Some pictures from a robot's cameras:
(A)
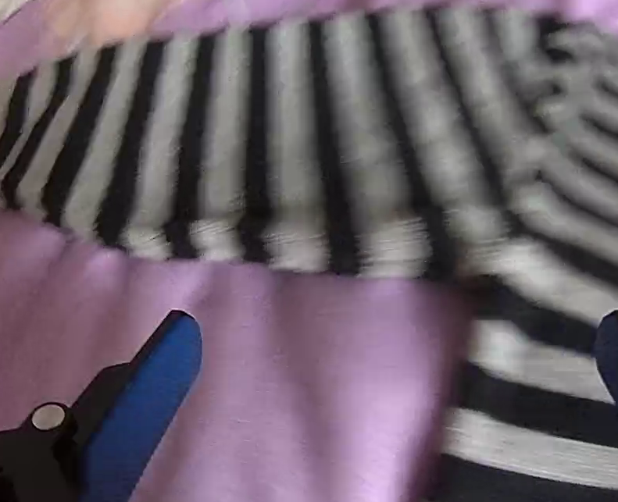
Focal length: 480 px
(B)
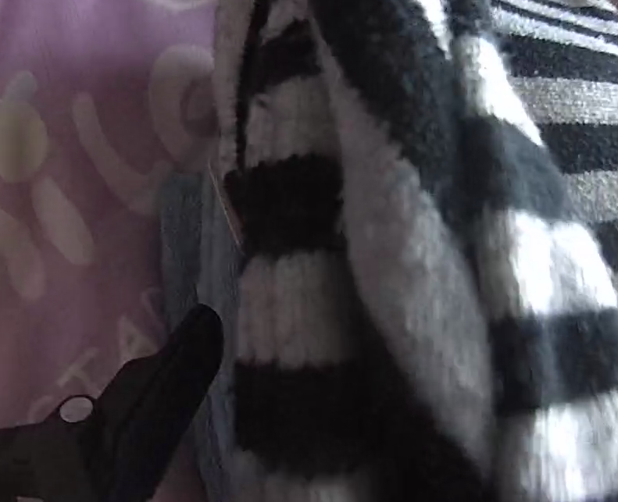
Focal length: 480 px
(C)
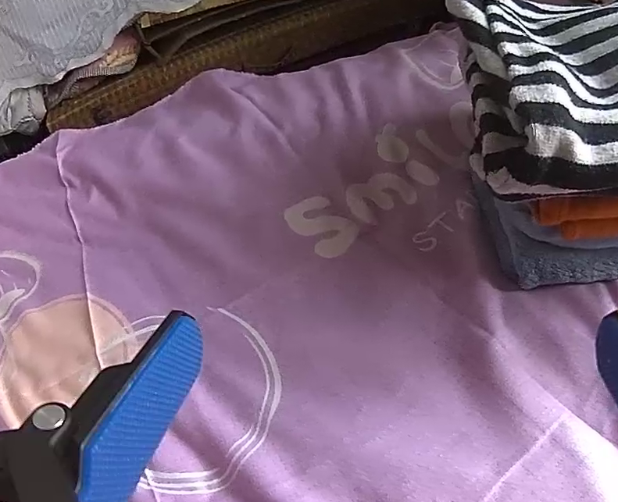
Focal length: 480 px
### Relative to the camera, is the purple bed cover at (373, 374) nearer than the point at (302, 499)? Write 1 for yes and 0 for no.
0

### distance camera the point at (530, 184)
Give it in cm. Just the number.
21.5

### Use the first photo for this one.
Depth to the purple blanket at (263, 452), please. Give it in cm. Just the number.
13.6

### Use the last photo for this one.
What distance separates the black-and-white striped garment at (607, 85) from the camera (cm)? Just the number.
24.8

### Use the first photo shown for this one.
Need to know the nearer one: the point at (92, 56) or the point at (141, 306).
point at (141, 306)

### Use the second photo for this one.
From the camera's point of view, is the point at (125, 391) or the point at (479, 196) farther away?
point at (125, 391)

